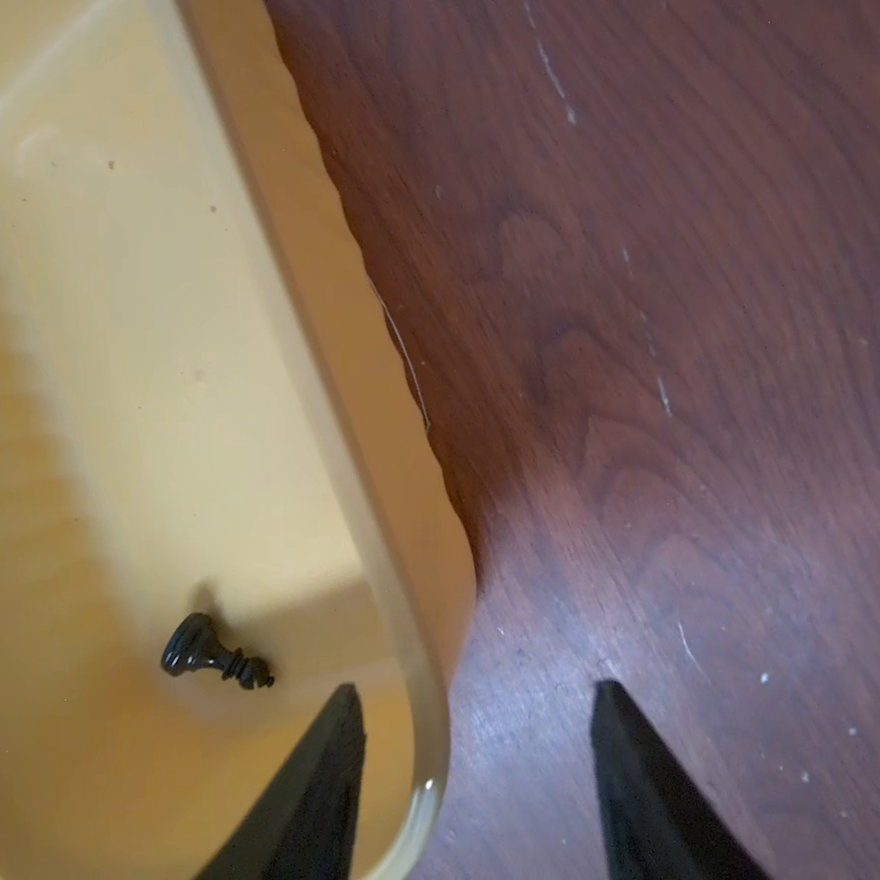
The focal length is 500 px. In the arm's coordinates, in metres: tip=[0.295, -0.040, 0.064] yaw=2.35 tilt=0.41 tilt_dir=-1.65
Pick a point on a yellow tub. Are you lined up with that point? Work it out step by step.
Yellow tub: at (112, 423)
Going straight down, the gripper lands at: (470, 711)
Gap right in the picture ~ -0.149 m
Gap up in the picture ~ 0.039 m
Picture right, in the arm's axes = (cos(yaw), sin(yaw)) = (cos(2.35), sin(2.35)) = (-0.703, 0.711)
Picture up, in the arm's axes = (-sin(yaw), cos(yaw)) = (-0.711, -0.703)
Move = gap right * picture right + gap up * picture up = -0.149 * (-0.703, 0.711) + 0.039 * (-0.711, -0.703) = (0.077, -0.133) m
Target = tip + move = (0.295, -0.040) + (0.077, -0.133) = (0.372, -0.173) m
Length of the move = sqrt(0.077**2 + (-0.133)**2) = 0.154 m
Lined up (within 0.02 m)? 0.154 >= 0.02, so no
